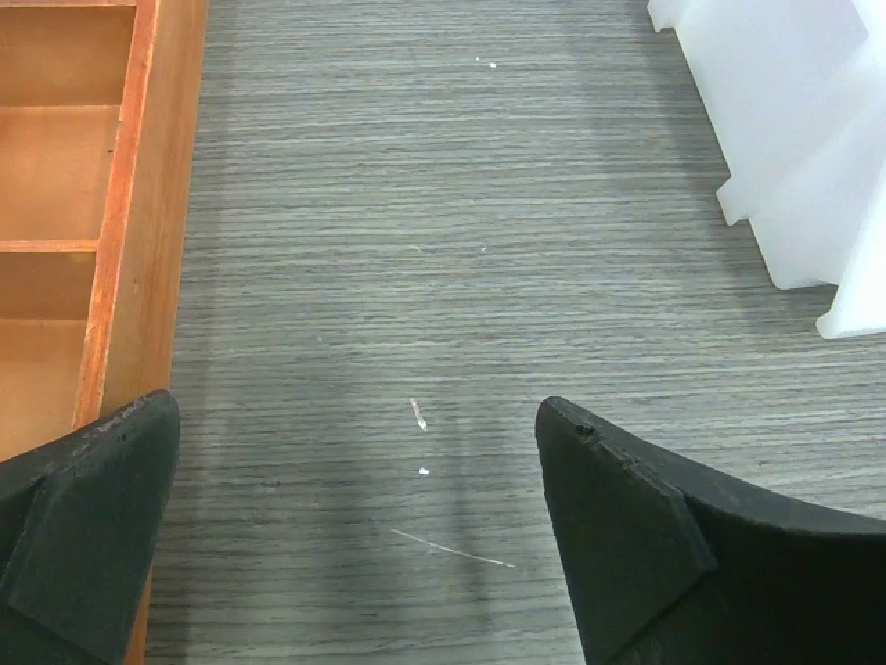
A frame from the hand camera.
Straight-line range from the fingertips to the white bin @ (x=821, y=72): 159 mm.
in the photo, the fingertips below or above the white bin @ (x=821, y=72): Below.
